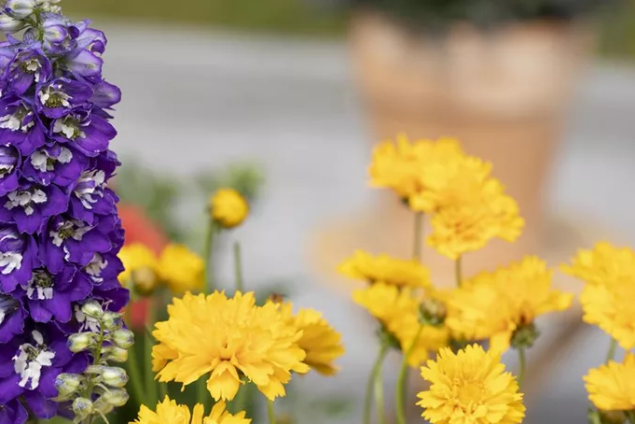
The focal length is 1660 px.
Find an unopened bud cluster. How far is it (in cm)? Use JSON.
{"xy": [101, 373], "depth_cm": 60.5}
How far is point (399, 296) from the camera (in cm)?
71.4
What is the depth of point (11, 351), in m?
0.62
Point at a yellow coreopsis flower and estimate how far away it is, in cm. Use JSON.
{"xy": [227, 345], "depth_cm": 60.5}
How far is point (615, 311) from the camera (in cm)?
64.1
